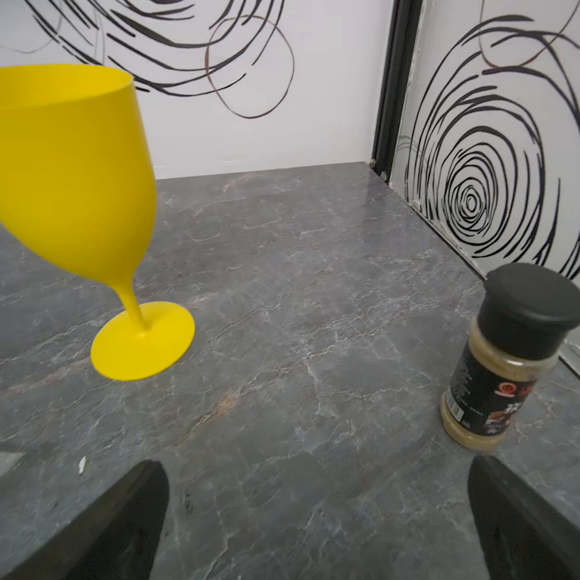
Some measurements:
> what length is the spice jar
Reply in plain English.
Looks like 10.9 centimetres.
